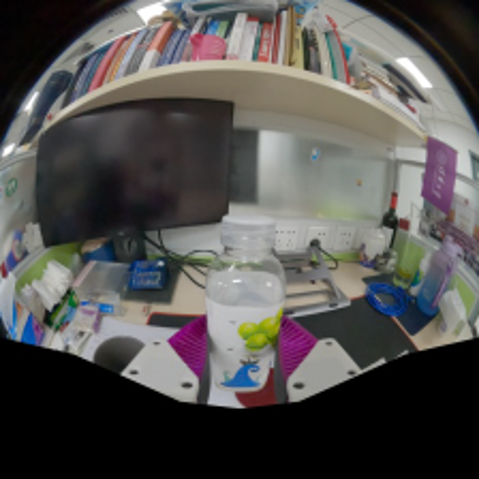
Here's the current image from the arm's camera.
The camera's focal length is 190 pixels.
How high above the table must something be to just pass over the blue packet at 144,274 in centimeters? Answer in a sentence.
It reaches 5.8 centimeters.
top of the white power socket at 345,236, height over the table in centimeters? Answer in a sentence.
It reaches 12.2 centimeters.
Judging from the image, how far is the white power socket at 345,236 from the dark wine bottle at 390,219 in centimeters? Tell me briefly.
About 19.6 centimeters apart.
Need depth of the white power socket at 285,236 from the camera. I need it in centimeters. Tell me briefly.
Close to 56.0 centimeters.
